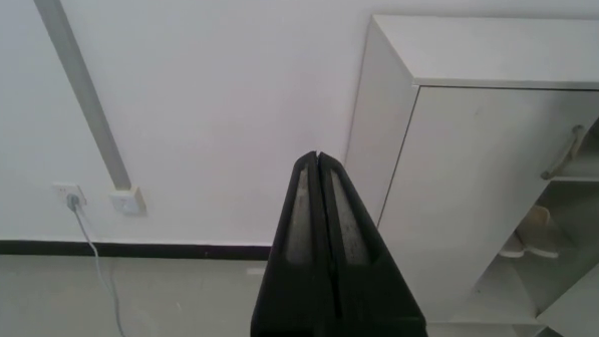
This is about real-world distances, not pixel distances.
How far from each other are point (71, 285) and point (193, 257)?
1.286 feet

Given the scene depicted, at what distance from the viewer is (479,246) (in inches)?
25.68

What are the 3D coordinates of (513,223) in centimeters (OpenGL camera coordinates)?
(38.9, -10.0, -60.9)

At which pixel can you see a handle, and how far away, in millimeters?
(569, 155), 497 millimeters

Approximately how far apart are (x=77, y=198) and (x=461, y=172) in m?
1.00

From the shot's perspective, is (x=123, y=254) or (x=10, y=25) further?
(x=123, y=254)

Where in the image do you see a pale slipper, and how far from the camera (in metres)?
(535, 232), 0.818 metres

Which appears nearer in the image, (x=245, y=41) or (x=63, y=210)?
(x=245, y=41)

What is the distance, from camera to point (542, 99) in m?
0.44

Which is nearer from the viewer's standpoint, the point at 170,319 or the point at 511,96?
the point at 511,96

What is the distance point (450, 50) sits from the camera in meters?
0.48

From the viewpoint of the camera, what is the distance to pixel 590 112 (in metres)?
0.46

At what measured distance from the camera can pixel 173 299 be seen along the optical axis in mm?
1030

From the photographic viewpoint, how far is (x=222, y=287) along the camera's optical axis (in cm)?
106.6

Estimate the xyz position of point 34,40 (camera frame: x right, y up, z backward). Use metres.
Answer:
(-0.540, 0.260, -0.664)

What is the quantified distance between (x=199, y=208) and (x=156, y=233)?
0.20 m

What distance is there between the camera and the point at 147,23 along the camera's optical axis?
653 mm

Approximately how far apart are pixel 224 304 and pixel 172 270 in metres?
0.22

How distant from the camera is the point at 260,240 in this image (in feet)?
3.56
